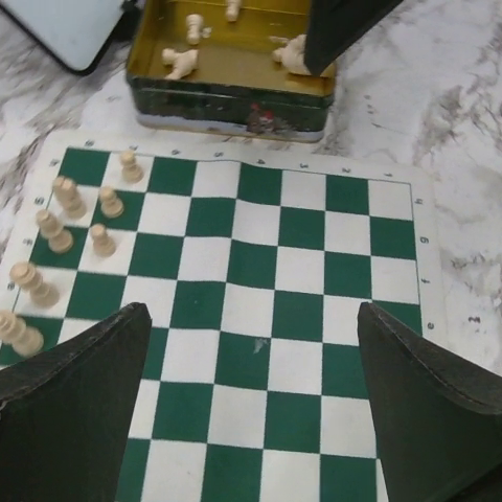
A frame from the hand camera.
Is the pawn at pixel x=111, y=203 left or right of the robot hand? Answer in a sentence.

With respect to the fingers, the pawn at pixel x=111, y=203 is located on the left.

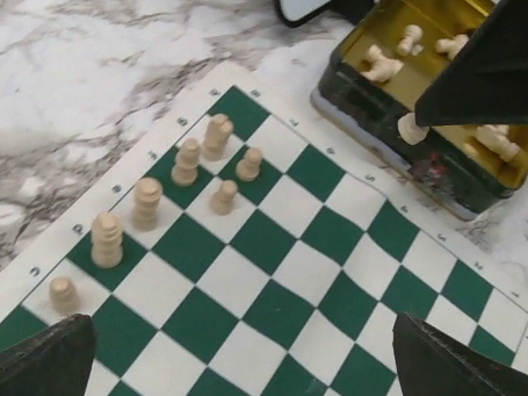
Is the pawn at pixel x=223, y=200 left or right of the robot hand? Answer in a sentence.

With respect to the fingers, the pawn at pixel x=223, y=200 is located on the left.

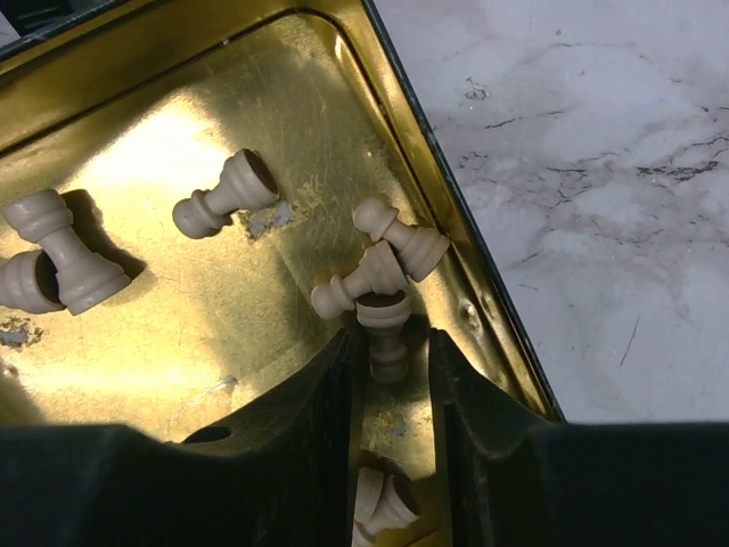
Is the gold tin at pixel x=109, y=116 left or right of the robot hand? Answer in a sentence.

With respect to the fingers, the gold tin at pixel x=109, y=116 is located on the left.

